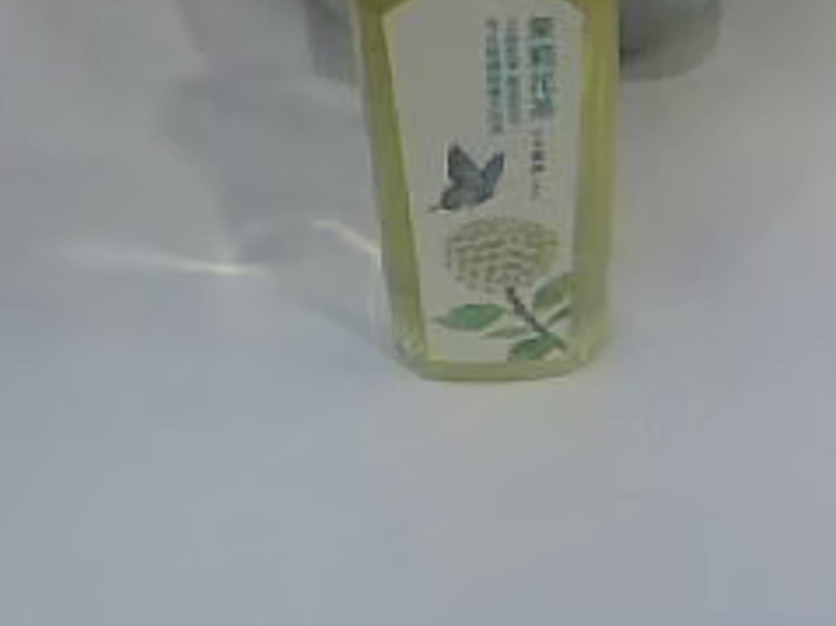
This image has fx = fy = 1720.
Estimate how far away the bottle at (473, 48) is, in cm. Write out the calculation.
Real size: about 5.8 cm
Edge pixels: (362, 48), (617, 48)
Apparent size = 617 - 362 = 255 px
Depth = focal length * real size / apparent size = 1720 * 5.8 / 255 = 39.1 cm
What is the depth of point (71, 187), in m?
0.519
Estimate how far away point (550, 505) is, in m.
0.445
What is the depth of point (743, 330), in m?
0.484
